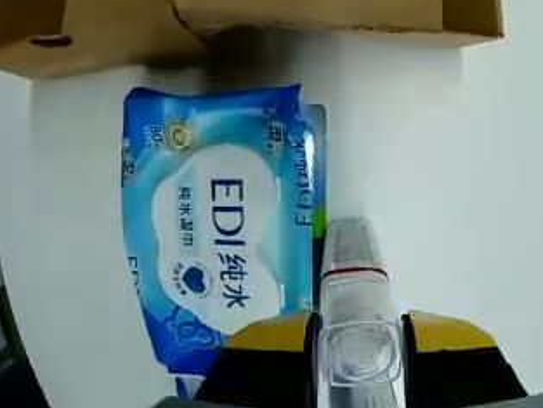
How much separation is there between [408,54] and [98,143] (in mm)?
223

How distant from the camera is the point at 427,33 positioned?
0.496 ft

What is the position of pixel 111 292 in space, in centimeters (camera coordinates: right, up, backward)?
(-13.0, -7.2, -26.8)

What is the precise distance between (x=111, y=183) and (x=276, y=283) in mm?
141

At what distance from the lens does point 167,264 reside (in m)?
0.208

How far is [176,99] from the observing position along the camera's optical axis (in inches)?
7.27

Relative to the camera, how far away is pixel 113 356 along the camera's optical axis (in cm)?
28.3

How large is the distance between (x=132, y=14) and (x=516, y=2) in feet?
0.761

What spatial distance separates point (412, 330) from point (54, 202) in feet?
0.918

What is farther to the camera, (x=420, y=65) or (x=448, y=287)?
(x=448, y=287)

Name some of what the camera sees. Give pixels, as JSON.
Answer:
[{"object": "clear plastic bottle", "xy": [359, 316]}]

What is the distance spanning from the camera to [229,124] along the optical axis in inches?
7.38

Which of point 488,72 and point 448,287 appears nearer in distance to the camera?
point 488,72

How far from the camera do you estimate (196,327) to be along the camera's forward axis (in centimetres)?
21.3

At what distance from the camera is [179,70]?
0.743 feet

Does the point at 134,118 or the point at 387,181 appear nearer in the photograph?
the point at 134,118

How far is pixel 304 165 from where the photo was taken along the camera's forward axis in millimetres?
184

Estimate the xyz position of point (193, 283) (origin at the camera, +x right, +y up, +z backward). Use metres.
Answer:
(-0.047, -0.046, -0.207)
